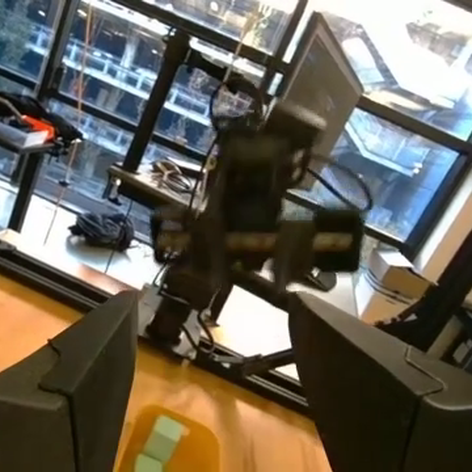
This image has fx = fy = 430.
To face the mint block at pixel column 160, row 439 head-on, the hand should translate 2.6 cm to the left and 31.0 cm down.
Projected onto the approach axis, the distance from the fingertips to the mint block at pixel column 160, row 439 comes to 26.5 cm.
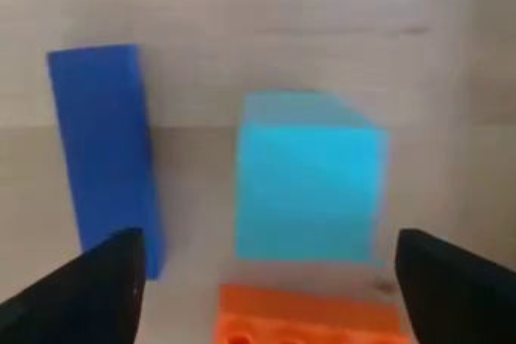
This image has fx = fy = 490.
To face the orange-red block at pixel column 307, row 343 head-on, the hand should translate 1.4 cm to the right and 5.0 cm down.
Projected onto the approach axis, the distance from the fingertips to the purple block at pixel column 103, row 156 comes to 3.7 cm.
